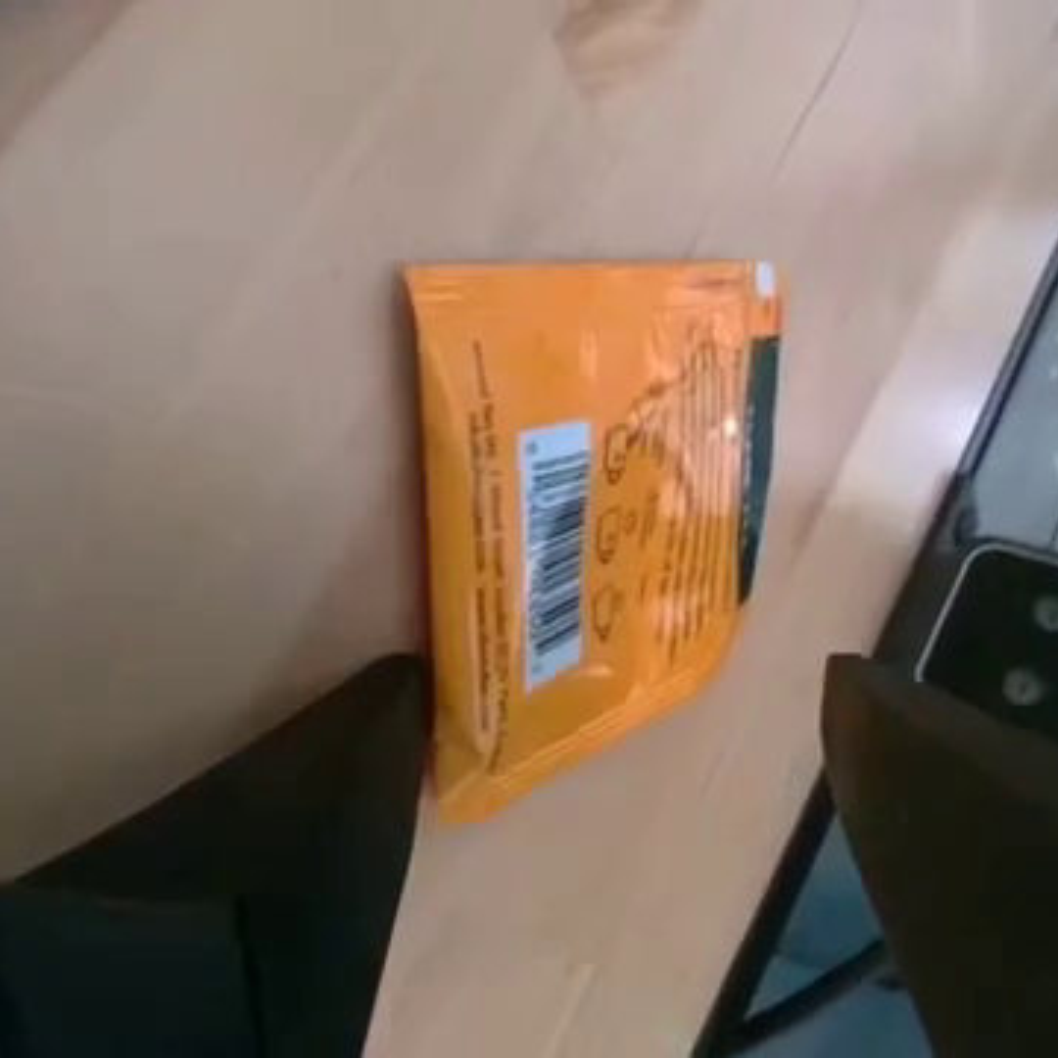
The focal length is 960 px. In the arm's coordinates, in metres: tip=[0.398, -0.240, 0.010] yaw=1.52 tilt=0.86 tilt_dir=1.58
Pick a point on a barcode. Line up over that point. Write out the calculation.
Barcode: pixel (553, 445)
Where the gripper would land: (575, 684)
Gap right in the picture ≈ -0.005 m
Gap up in the picture ≈ 0.031 m
Picture right, in the arm's axes = (cos(yaw), sin(yaw)) = (cos(1.52), sin(1.52)) = (0.051, 0.999)
Picture up, in the arm's axes = (-sin(yaw), cos(yaw)) = (-0.999, 0.051)
Move = gap right × picture right + gap up × picture up = -0.005 × (0.051, 0.999) + 0.031 × (-0.999, 0.051) = (-0.031, -0.003) m
New position = tip + move = (0.398, -0.240) + (-0.031, -0.003) = (0.367, -0.243) m
Distance to move = √((-0.031)² + (-0.003)²) = 0.031 m
Lined up before moving (within 0.02 m)? 0.031 ≥ 0.02, so no
